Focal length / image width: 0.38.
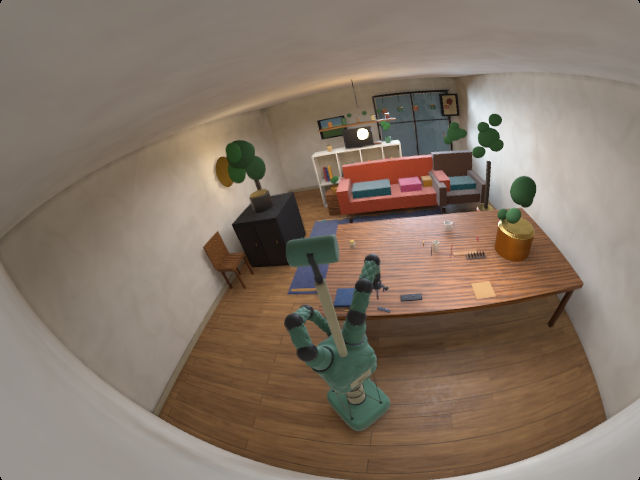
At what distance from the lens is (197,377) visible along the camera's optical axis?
2.497m

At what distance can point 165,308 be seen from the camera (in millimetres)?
2637

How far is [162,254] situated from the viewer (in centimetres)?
271.4

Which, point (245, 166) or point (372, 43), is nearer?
point (372, 43)

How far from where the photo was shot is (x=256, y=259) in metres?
4.192

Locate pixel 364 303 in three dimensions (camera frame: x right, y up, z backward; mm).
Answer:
(256, -365, -1330)

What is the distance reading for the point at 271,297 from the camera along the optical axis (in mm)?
3554

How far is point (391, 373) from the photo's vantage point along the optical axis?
2.135 m

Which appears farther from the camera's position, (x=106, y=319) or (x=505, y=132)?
(x=505, y=132)

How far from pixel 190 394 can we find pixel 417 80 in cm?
763.2

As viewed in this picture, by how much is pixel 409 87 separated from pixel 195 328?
22.512ft

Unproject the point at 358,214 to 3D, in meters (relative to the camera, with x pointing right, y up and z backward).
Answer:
(0.828, 0.548, -5.098)

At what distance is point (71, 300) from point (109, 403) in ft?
7.023

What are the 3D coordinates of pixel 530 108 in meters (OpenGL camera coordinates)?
(2.967, 1.853, -2.081)

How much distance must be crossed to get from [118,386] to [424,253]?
379.4 cm

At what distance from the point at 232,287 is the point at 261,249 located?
2.806 feet

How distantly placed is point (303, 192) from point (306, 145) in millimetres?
1406

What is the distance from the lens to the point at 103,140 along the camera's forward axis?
887 millimetres

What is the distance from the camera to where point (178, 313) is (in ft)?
9.330

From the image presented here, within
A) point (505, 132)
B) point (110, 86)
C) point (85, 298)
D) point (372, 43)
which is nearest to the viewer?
point (110, 86)

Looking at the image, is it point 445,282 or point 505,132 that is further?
point 505,132

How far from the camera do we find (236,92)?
1.576m

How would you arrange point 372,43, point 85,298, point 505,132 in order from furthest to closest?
point 505,132, point 85,298, point 372,43
